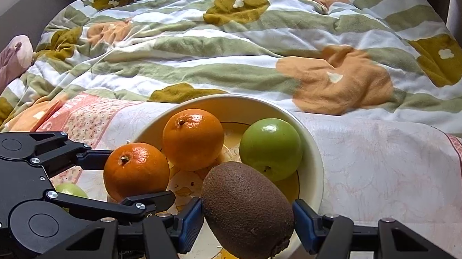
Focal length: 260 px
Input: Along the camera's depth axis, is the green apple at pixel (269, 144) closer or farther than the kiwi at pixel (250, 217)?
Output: Farther
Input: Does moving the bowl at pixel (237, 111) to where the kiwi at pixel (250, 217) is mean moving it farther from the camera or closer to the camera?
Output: Closer
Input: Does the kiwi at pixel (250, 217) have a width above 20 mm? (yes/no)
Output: Yes
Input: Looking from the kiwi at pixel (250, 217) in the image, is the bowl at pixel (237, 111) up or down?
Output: Up
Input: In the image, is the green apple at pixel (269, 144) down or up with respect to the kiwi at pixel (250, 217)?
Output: Up
